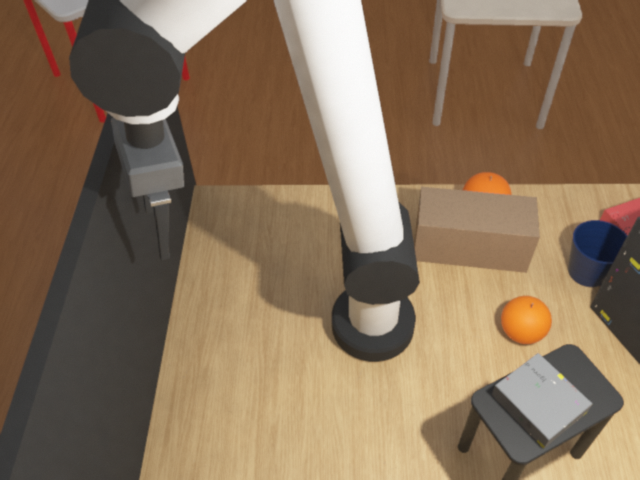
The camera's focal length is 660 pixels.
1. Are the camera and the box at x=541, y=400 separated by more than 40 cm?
Yep.
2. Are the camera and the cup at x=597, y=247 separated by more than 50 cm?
Yep.
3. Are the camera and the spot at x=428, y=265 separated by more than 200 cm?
Nope.
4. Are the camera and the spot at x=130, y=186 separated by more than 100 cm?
Nope.
